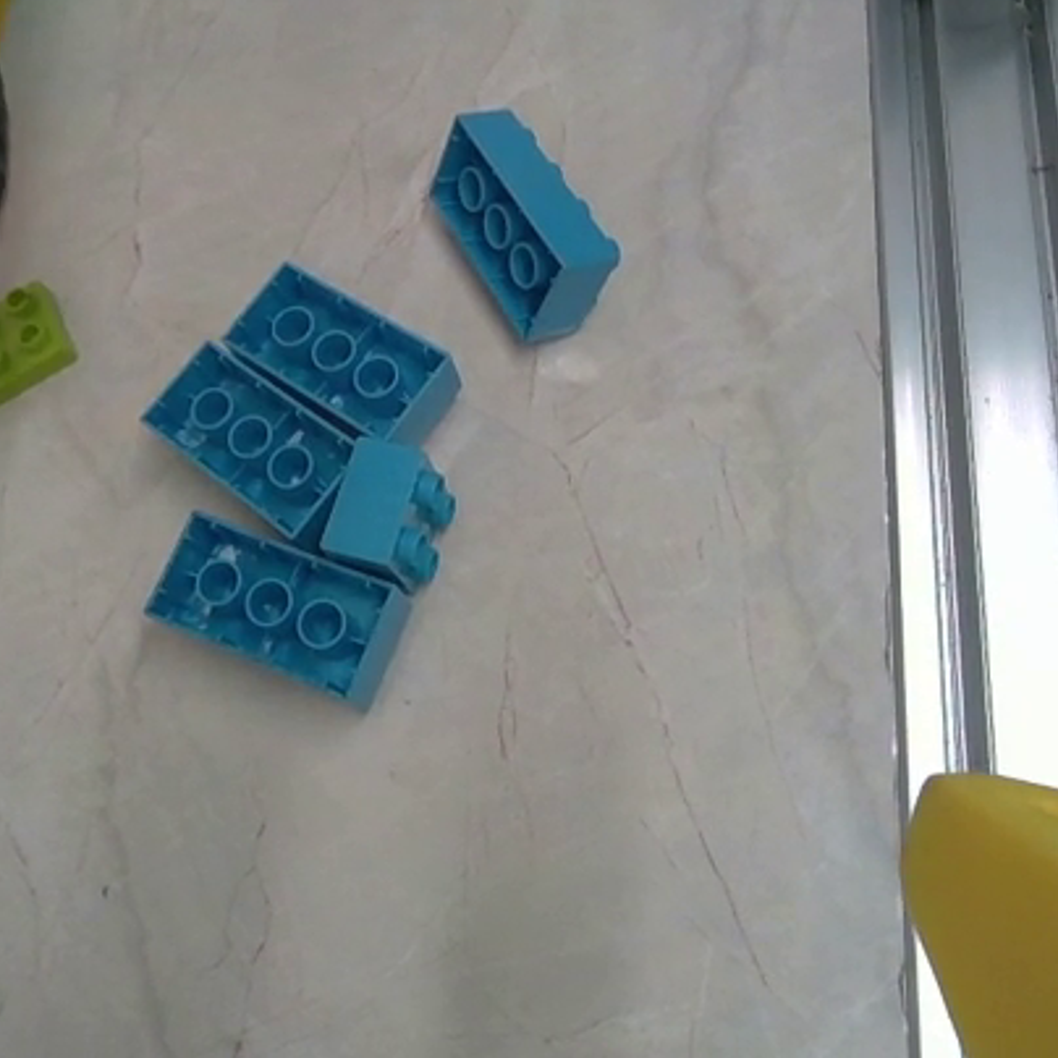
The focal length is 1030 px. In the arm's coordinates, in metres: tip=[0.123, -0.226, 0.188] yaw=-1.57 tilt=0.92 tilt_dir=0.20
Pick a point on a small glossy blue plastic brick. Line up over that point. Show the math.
Small glossy blue plastic brick: pixel (297, 611)
Going straight down, the gripper lands at: (573, 891)
Offset right in the image ≈ -0.064 m
Offset up in the image ≈ 0.069 m
Image right, in the arm's axes = (cos(yaw), sin(yaw)) = (cos(-1.57), sin(-1.57)) = (0.001, -1.000)
Image up, in the arm's axes = (-sin(yaw), cos(yaw)) = (1.000, 0.001)
Move = offset right * image right + offset up * image up = -0.064 * (0.001, -1.000) + 0.069 * (1.000, 0.001) = (0.069, 0.064) m
Target = tip + move = (0.123, -0.226) + (0.069, 0.064) = (0.192, -0.162) m
Distance to move = sqrt(0.069^2 + 0.064^2) = 0.094 m
Already lined up (within 0.02 m)? 0.094 >= 0.02, so no
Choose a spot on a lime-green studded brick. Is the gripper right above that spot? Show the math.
Lime-green studded brick: pixel (11, 346)
Going straight down, the gripper lands at: (573, 891)
Offset right in the image ≈ -0.169 m
Offset up in the image ≈ 0.169 m
Image right, in the arm's axes = (cos(yaw), sin(yaw)) = (cos(-1.57), sin(-1.57)) = (0.001, -1.000)
Image up, in the arm's axes = (-sin(yaw), cos(yaw)) = (1.000, 0.001)
Move = offset right * image right + offset up * image up = -0.169 * (0.001, -1.000) + 0.169 * (1.000, 0.001) = (0.169, 0.169) m
Target = tip + move = (0.123, -0.226) + (0.169, 0.169) = (0.292, -0.057) m
Distance to move = sqrt(0.169^2 + 0.169^2) = 0.239 m
Lined up (within 0.02 m)? 0.239 >= 0.02, so no
